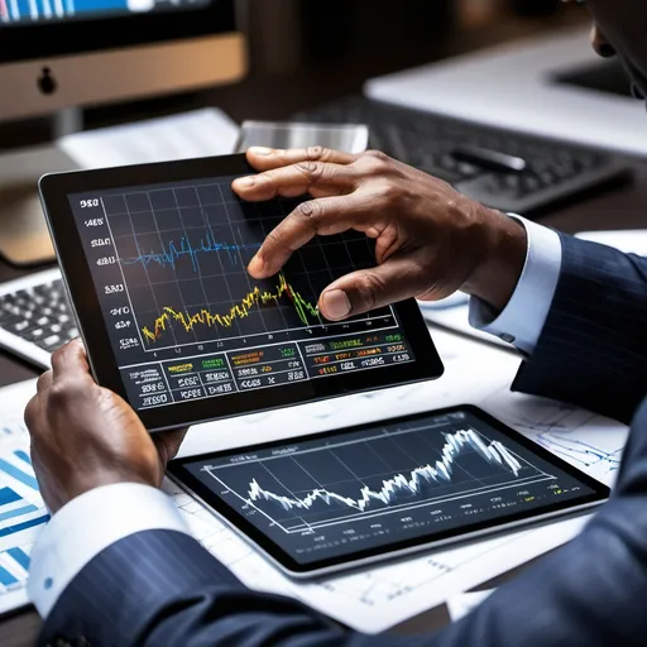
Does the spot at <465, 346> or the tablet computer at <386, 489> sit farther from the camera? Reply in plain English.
the spot at <465, 346>
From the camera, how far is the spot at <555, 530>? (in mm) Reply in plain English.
About 933 millimetres.
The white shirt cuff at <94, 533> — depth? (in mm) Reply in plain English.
Around 873 millimetres.
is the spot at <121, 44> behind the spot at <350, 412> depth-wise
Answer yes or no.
yes
